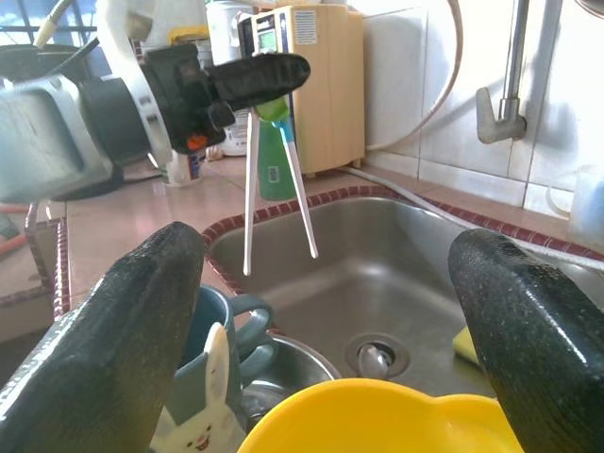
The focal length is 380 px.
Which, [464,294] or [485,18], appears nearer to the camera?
[464,294]

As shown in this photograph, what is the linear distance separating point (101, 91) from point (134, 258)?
15.2 centimetres

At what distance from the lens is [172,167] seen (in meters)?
0.693

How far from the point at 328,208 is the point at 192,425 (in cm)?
48.2

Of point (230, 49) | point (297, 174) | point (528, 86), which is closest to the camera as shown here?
point (297, 174)

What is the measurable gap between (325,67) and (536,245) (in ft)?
1.363

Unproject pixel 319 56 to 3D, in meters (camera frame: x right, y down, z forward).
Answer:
(0.029, -0.269, 0.613)

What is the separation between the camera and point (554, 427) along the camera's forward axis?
62 mm

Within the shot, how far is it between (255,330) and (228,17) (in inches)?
30.12

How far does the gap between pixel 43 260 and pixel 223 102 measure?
0.556 metres

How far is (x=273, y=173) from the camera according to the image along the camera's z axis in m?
0.588

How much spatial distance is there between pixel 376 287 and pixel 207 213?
0.300 meters

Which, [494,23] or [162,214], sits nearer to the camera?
[494,23]

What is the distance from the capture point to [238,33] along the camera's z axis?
2.439 ft

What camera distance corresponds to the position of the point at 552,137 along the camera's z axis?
1.517ft

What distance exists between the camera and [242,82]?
0.213 meters

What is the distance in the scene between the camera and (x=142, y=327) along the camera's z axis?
0.063 meters

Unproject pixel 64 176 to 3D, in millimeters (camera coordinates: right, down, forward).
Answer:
(-116, -22, 183)

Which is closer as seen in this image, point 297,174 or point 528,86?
point 297,174

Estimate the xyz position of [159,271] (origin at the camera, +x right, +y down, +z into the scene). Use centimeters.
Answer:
(-2.7, 1.0, 7.2)

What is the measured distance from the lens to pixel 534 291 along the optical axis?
6.6cm

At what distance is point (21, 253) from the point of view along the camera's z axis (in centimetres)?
73.2

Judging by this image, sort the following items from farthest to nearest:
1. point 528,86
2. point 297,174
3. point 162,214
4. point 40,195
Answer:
point 162,214 → point 528,86 → point 297,174 → point 40,195
